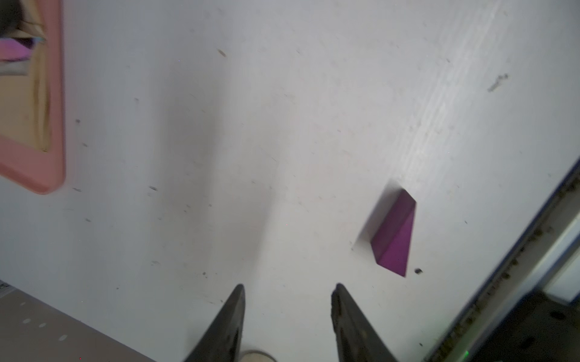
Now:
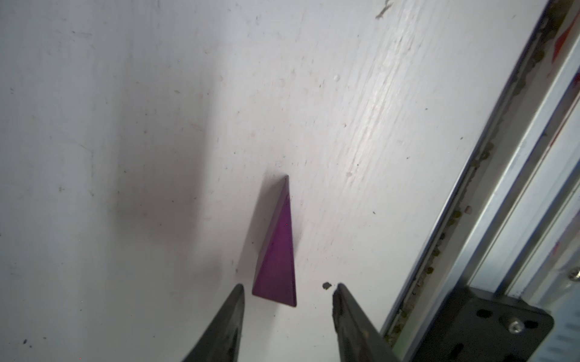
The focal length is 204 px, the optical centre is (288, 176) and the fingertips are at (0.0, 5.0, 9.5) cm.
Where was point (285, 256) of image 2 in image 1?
[404, 243]
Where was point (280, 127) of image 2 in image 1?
[403, 156]
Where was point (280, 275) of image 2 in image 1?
[397, 255]
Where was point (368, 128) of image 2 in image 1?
[470, 162]
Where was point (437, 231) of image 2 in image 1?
[518, 244]
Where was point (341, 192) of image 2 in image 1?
[441, 204]
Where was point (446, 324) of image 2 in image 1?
[519, 320]
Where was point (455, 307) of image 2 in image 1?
[528, 307]
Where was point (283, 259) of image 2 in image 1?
[401, 244]
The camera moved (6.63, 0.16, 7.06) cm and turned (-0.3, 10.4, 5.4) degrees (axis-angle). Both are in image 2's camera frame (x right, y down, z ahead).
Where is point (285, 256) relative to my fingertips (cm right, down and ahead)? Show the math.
Match in image 1: (404, 243)
Lens distortion: small
Without the rotation = (404, 243) rotated by (0.3, -10.4, -5.4) degrees = (364, 228)
Parallax in x = 364 - 285 = 79 px
Pixels from centre = 364 - 288 = 76 px
Depth = (focal length * move right - pixels from centre * move ahead) / parallax = (204 * 6.63 - 76 * 7.06) / 79 = (1352.52 - 536.56) / 79 = 815.96 / 79 = 10.3 cm
Right of the camera ~ -0.2 cm
Down from the camera ~ 3.8 cm
Offset = (right, down, depth) - fingertips = (-0.2, 3.8, 10.3) - (0.0, 5.0, 9.5) = (-0.2, -1.2, 0.8) cm
If I closed now, would that point be between the fingertips? maybe
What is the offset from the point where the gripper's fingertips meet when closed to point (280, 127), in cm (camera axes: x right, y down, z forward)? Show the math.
Match in image 1: (403, 156)
Lens distortion: small
Without the rotation = (403, 156) rotated by (0.3, -10.4, -5.4) degrees = (356, 148)
Parallax in x = 356 - 280 = 76 px
Pixels from centre = 356 - 288 = 68 px
Depth = (focal length * move right - pixels from centre * move ahead) / parallax = (204 * 6.63 - 68 * 7.06) / 76 = (1352.52 - 480.08) / 76 = 872.44 / 76 = 11.5 cm
Right of the camera = (x - centre x) * depth / focal length = (280 - 288) * 11.5 / 204 = -0.5 cm
Down from the camera = (y - centre y) * depth / focal length = (127 - 176) * 11.5 / 204 = -2.8 cm
Offset = (right, down, depth) - fingertips = (-0.5, -2.8, 11.5) - (0.0, 5.0, 9.5) = (-0.5, -7.8, 2.0) cm
If I closed now, would that point be between the fingertips? no
